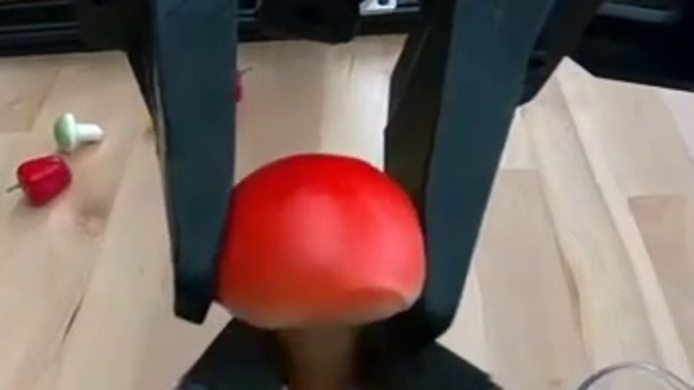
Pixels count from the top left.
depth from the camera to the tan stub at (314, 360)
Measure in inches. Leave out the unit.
3.5
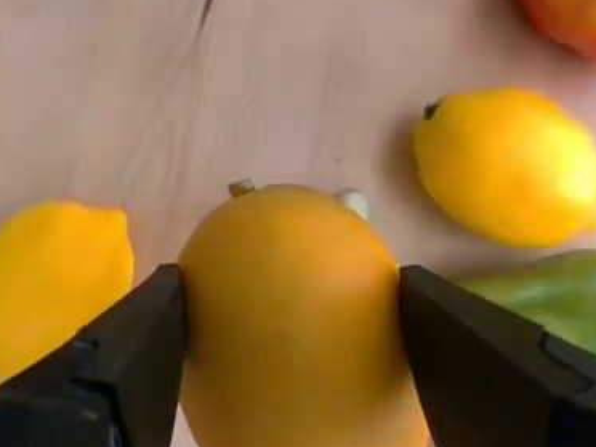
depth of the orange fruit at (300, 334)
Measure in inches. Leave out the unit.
3.7
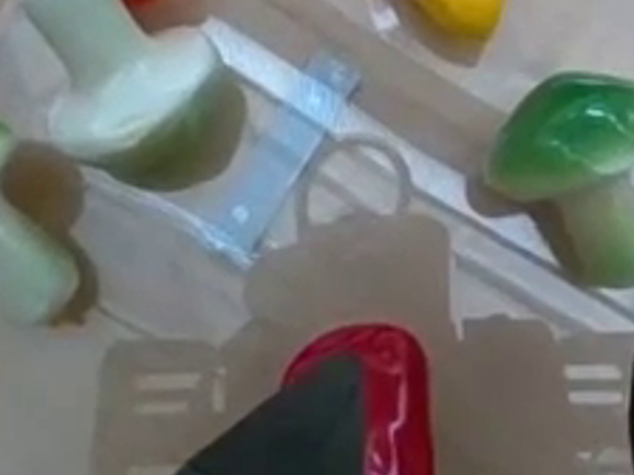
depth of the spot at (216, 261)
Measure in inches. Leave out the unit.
6.5
